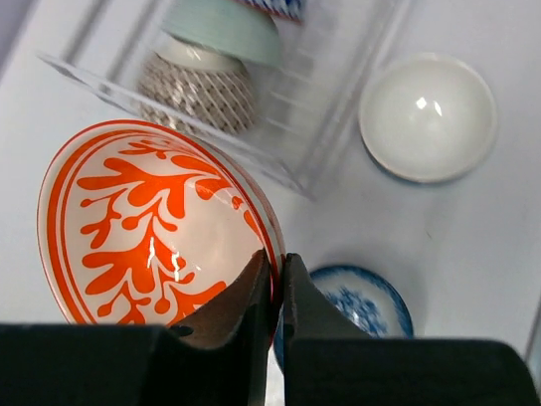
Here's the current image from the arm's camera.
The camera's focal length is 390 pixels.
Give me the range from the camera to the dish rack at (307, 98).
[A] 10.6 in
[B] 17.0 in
[B] 17.0 in
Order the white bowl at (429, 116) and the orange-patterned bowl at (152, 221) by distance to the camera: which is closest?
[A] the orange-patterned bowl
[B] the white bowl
[A] the orange-patterned bowl
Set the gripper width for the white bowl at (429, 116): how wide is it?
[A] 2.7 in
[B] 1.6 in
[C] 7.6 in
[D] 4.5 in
[D] 4.5 in
